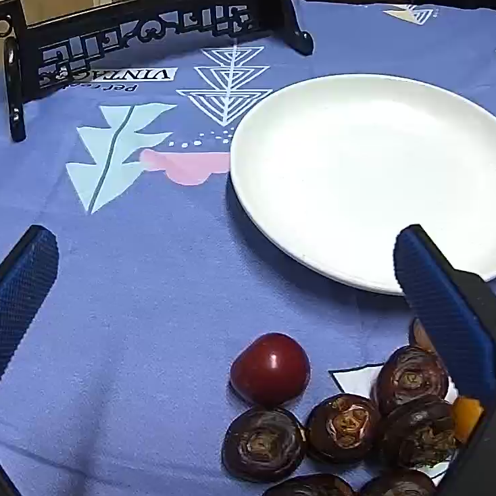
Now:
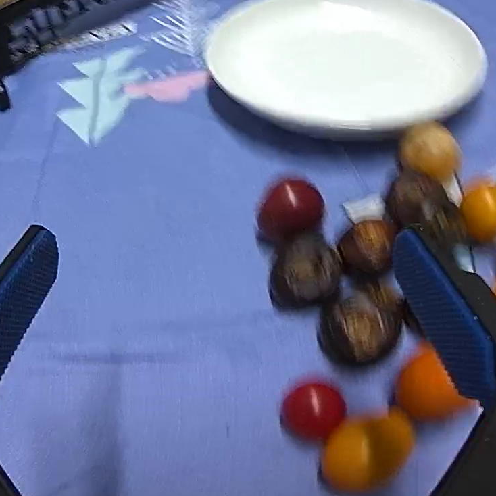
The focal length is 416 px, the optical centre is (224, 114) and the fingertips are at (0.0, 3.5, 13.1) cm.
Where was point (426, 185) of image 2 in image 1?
[427, 381]
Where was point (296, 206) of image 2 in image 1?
[275, 371]
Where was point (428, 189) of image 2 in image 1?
[427, 387]
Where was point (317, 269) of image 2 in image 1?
[275, 443]
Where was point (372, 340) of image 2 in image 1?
out of view
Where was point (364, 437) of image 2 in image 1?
out of view
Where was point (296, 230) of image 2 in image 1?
[267, 398]
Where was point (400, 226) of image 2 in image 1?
[383, 420]
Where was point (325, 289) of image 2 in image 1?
[277, 466]
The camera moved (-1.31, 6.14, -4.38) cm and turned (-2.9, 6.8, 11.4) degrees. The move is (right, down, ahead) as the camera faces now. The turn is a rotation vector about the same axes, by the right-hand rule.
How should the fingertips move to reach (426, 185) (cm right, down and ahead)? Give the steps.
Same point in image 1: (427, 381)
Lens distortion: too large to triangulate
Depth: about 23.0 cm
Right of the camera: about 12.3 cm
Down from the camera: about 4.3 cm
Offset = (right, down, depth) - fingertips = (12.3, 4.3, 23.0) - (0.0, 3.5, 13.1) = (12.3, 0.8, 9.9) cm
Would the fingertips close on that exact spot? no
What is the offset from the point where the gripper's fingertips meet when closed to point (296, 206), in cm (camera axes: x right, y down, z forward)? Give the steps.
Same point in image 1: (275, 371)
Lens distortion: too large to triangulate
Depth: about 22.6 cm
Right of the camera = (x - centre x) * depth / focal length = (296 - 224) * 22.6 / 416 = 3.9 cm
Down from the camera = (y - centre y) * depth / focal length = (206 - 114) * 22.6 / 416 = 5.0 cm
Offset = (right, down, depth) - fingertips = (3.9, 5.0, 22.6) - (0.0, 3.5, 13.1) = (3.9, 1.5, 9.5) cm
Would the fingertips close on that exact spot? no
